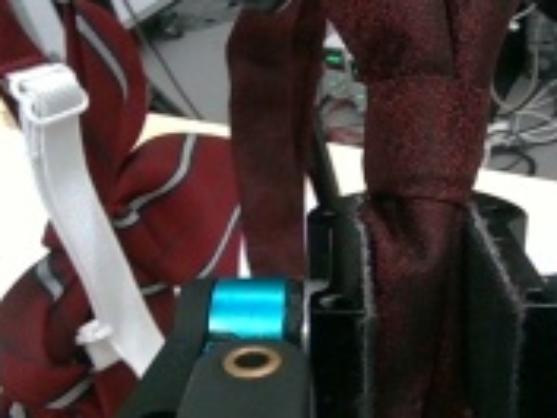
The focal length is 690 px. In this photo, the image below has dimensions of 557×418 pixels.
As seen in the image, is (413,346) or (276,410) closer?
(276,410)

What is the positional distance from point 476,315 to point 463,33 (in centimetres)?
3.5

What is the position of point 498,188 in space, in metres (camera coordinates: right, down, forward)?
(0.115, -0.011, 0.351)

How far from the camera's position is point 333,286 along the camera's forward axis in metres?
0.08

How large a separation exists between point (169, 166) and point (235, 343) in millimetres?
174

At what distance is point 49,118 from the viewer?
0.15 metres

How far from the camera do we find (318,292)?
0.08 meters

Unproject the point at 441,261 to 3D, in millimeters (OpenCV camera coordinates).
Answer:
(21, 7, 88)

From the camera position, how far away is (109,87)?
7.98 inches

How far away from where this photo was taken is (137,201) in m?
0.23

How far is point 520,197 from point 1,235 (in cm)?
29.2

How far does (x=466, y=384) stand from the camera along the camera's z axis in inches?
3.52

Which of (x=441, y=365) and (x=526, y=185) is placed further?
(x=526, y=185)

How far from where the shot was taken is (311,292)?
0.272 feet

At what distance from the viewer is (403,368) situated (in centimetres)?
8.9

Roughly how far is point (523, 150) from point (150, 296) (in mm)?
1312

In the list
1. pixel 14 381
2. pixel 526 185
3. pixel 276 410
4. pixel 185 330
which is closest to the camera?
pixel 276 410

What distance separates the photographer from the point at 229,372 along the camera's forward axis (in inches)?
2.59

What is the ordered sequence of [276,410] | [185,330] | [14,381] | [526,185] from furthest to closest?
1. [526,185]
2. [14,381]
3. [185,330]
4. [276,410]

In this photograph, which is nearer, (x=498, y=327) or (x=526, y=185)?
(x=498, y=327)

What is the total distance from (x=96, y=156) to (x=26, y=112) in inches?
2.38

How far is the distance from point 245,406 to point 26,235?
0.37 meters

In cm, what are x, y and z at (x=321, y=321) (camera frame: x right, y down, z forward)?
(0.5, 1.3, 7.6)
